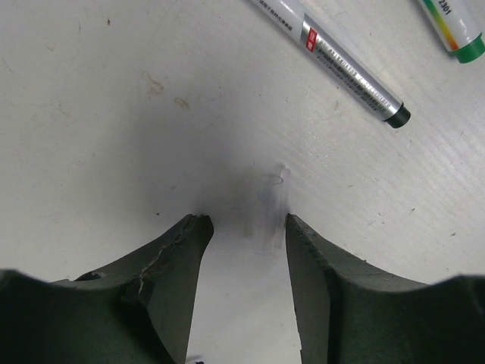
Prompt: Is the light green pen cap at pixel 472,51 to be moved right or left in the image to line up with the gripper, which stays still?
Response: Left.

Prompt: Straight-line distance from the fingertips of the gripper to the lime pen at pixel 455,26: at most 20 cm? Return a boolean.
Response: True

